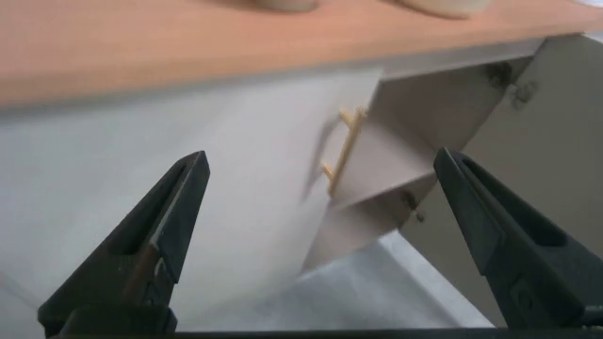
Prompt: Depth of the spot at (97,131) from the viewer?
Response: Roughly 0.237 meters

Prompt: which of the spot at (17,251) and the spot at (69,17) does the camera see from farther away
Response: The spot at (17,251)

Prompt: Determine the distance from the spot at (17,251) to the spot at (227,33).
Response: Roughly 0.280 meters

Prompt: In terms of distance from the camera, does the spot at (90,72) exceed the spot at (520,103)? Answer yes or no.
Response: No

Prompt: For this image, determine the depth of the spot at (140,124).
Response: Roughly 0.251 meters

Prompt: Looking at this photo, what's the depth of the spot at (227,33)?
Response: Roughly 0.268 meters

